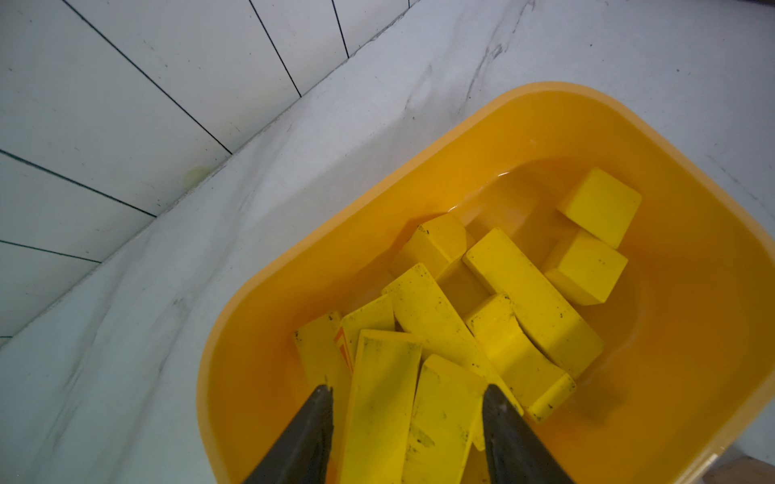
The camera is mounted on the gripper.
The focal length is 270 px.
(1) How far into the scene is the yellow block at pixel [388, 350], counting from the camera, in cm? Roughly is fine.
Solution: 13 centimetres.
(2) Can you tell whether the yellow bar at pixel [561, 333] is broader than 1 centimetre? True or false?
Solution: True.
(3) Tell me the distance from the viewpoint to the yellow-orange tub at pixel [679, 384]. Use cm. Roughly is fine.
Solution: 13 centimetres.
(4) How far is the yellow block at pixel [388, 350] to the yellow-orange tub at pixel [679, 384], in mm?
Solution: 138 millimetres.
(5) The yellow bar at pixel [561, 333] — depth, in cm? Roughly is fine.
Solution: 16 centimetres.
